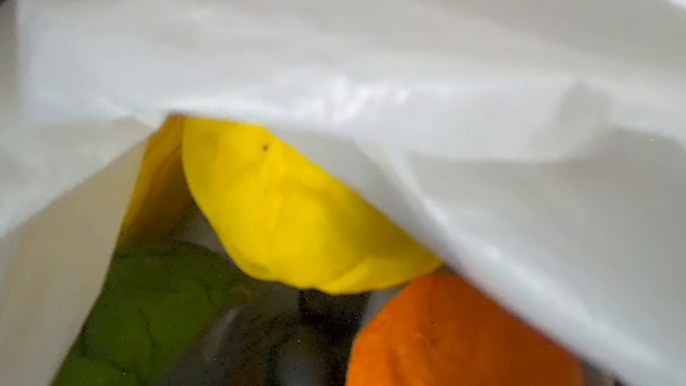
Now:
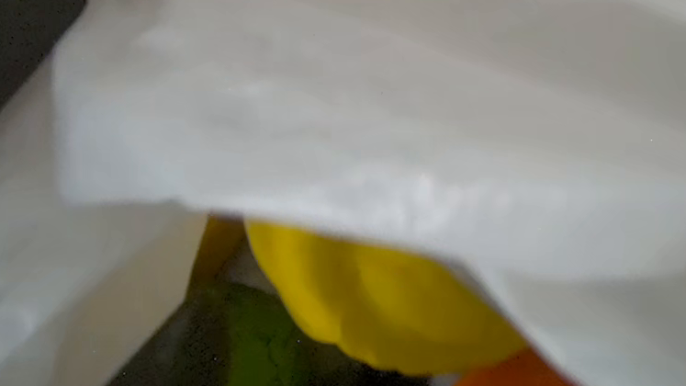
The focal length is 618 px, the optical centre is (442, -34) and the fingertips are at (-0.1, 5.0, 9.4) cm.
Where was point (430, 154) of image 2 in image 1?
[346, 60]
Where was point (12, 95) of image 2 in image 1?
out of view
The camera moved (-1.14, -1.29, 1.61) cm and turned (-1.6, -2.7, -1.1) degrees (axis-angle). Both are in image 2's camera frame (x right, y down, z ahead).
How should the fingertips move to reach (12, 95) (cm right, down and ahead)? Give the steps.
In image 1: out of view, so can't triangulate
Depth by eye ≈ 8.9 cm
Right of the camera ≈ -6.2 cm
Down from the camera ≈ 1.7 cm
Offset = (right, down, depth) − fingertips = (-6.2, 1.7, 8.9) − (-0.1, 5.0, 9.4) = (-6.1, -3.3, -0.5) cm
Is that point where the fingertips would close? no
